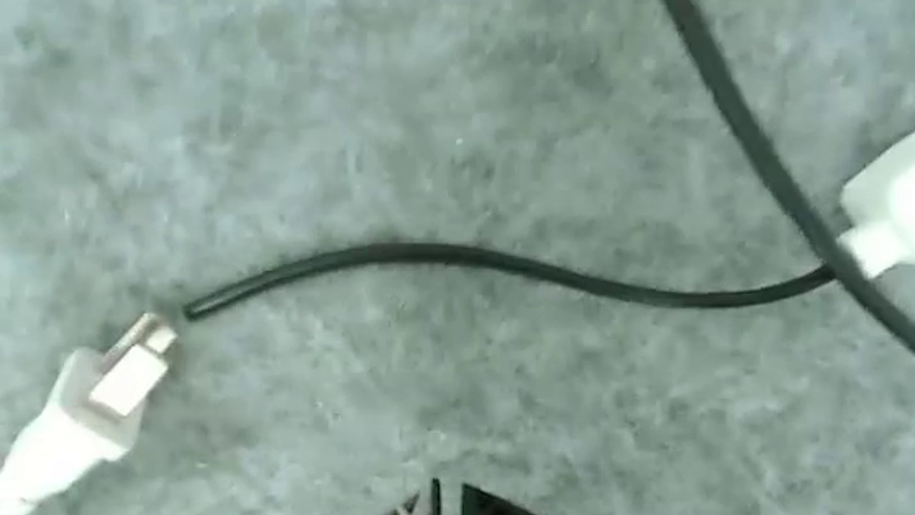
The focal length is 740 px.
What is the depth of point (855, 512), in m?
0.139
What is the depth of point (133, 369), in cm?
11.9
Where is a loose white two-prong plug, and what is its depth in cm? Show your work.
Position in the image: (82, 419)
Endpoints: (44, 406), (122, 455)
Apparent span = sqrt((122 - 44)**2 + (455 - 406)**2) = 92 px
Actual span ~ 1.4 cm
Depth = focal length * actual span / apparent span = 740 * 1.4 / 92 = 11.3 cm
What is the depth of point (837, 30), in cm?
11.5
